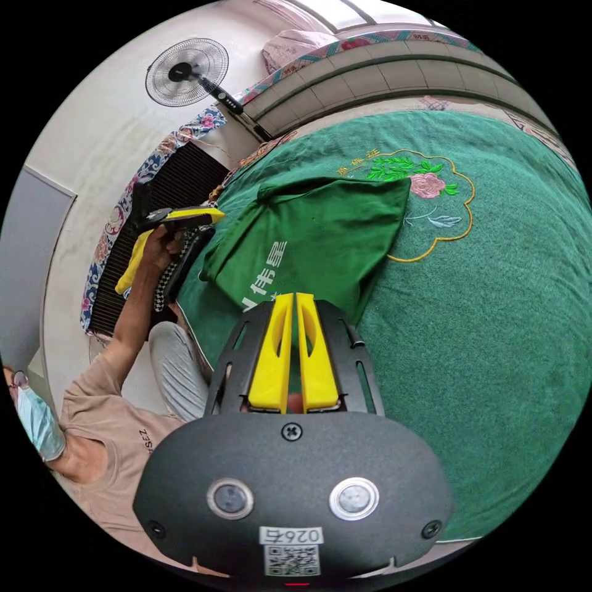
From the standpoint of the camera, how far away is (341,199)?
30.1 cm

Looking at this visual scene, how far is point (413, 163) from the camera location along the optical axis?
247mm

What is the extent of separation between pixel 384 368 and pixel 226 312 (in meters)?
0.389

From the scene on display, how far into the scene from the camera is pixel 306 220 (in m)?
0.337

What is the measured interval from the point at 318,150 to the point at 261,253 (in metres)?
0.441

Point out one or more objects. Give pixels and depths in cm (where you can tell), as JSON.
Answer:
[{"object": "standing fan", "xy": [185, 65]}, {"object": "shirt", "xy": [320, 228], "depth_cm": 31.0}, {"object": "embroidered flower emblem", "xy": [425, 185], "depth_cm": 22.4}]

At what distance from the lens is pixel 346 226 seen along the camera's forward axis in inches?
11.07

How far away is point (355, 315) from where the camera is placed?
24.3cm

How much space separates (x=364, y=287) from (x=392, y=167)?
0.947ft

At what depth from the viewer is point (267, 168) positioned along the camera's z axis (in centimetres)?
66.7

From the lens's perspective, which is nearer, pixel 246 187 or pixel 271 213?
pixel 271 213

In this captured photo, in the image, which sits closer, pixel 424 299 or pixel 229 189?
pixel 424 299

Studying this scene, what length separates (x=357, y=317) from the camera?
24.3cm

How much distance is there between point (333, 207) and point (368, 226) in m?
0.090

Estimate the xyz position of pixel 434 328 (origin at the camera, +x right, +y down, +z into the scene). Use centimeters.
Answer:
(17.1, 3.6, 17.5)

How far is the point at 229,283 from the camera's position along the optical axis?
40.6cm

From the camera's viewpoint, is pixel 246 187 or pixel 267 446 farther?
pixel 246 187

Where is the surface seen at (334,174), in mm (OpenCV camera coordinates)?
(95, -329, 378)
